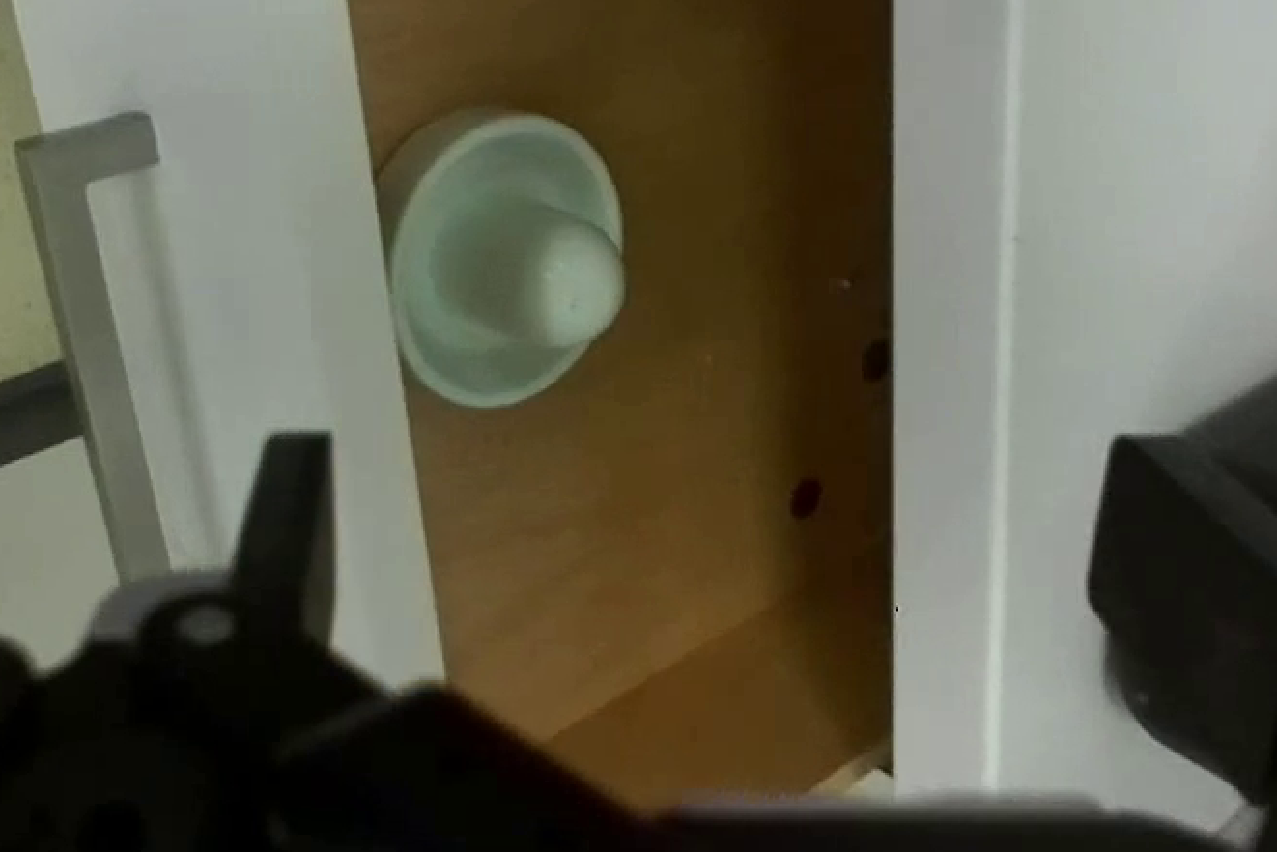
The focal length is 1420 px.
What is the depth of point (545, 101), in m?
0.512
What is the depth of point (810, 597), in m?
0.658
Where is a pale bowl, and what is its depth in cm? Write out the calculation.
Pixel: (445, 269)
Endpoints: (486, 109), (525, 400)
Apparent span = √((525 − 486)² + (400 − 109)²) = 294 px
True span ≈ 10.4 cm
Distance = focal length × true span ÷ apparent span = 1420 × 10.4 ÷ 294 = 50.2 cm
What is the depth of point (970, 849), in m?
0.092
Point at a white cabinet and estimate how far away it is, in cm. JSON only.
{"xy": [1191, 14], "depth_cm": 44.0}
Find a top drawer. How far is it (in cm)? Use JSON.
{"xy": [281, 207], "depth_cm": 32.7}
